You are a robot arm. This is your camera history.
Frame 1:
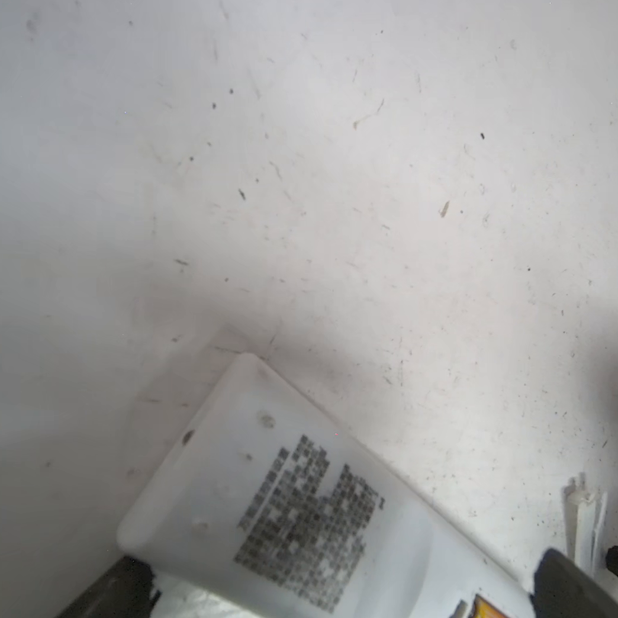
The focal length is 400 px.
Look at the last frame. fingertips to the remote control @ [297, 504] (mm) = 17
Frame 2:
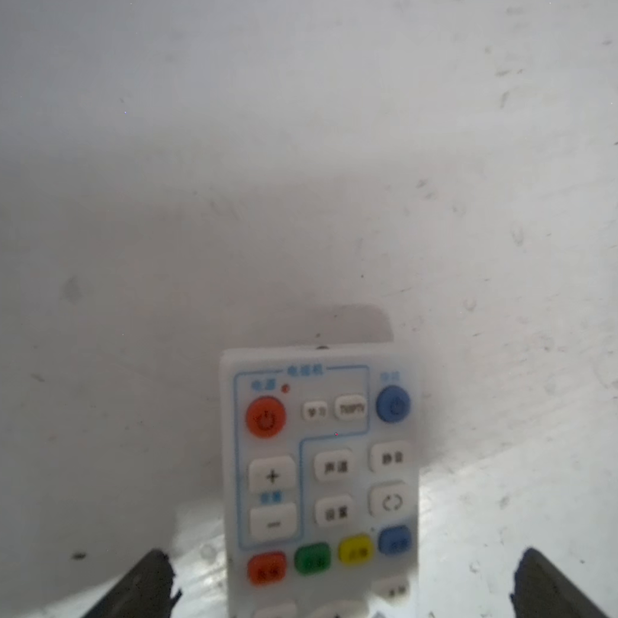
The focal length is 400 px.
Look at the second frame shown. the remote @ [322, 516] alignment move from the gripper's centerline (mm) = 3 left and 12 up
